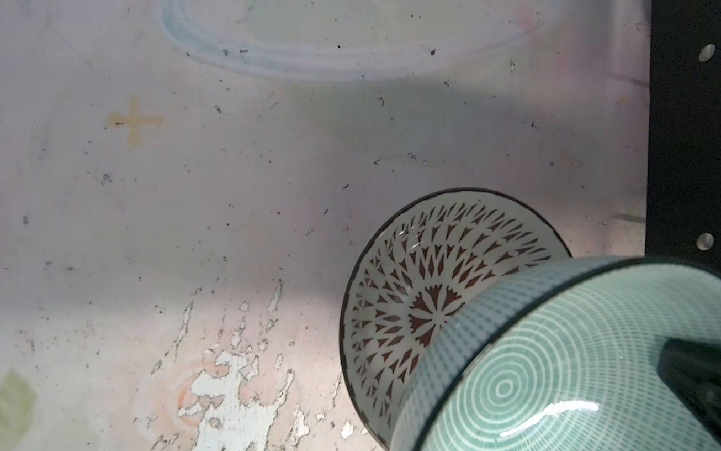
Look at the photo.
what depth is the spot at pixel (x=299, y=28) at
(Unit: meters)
0.222 m.

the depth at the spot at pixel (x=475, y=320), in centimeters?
8.1 cm.

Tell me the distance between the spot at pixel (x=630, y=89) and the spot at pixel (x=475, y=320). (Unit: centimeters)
26.0 cm.

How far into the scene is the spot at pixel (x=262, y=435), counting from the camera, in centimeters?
19.1 cm.

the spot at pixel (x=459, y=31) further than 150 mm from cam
Yes.

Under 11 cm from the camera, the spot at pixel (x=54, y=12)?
No.

